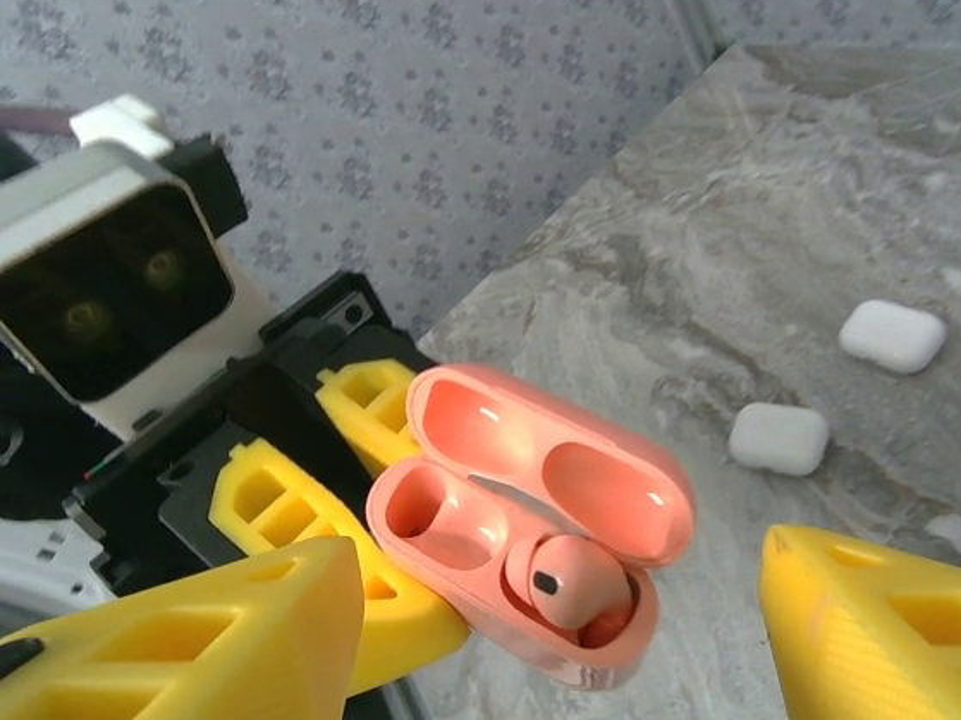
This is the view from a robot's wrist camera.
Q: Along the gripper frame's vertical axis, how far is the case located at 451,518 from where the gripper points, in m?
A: 0.024 down
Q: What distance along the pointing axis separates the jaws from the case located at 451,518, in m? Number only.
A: 0.035
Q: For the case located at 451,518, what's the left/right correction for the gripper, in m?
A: 0.021 left
